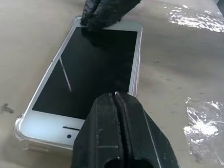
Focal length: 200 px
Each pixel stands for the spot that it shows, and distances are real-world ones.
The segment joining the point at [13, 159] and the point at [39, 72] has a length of 5.8 cm.
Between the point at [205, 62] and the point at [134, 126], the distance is 12.7 cm.
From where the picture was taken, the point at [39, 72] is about 13.0 cm away.
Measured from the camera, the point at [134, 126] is 6.8 cm away.
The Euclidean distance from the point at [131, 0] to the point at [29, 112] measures 10.6 cm.
